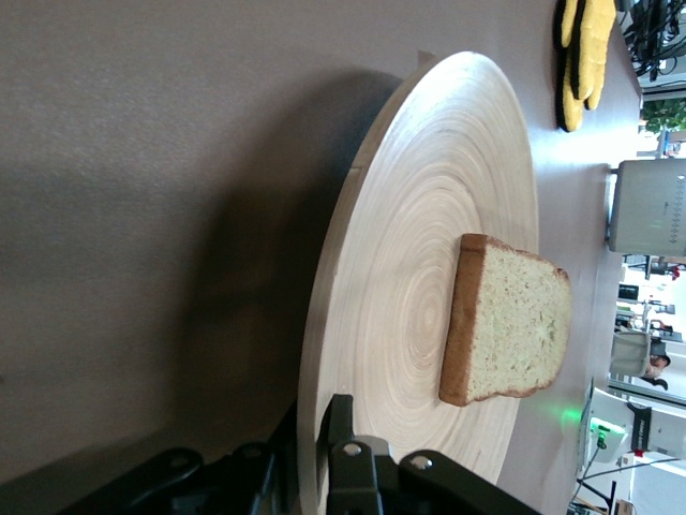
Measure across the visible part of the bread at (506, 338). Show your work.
Real size ~ 10.6 cm
Edges: (498, 395), (520, 250)
Size in pixels = sqrt((520 - 498)**2 + (395 - 250)**2) = 147 px
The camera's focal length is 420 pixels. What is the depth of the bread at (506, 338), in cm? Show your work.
Distance = focal length * real size / size in pixels = 420 * 10.6 / 147 = 30.3 cm
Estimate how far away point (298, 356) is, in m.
0.184
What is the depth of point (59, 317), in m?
0.107
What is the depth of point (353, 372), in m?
0.193
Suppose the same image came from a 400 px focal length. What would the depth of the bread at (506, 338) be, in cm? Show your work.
Distance = focal length * real size / size in pixels = 400 * 10.6 / 147 = 28.8 cm
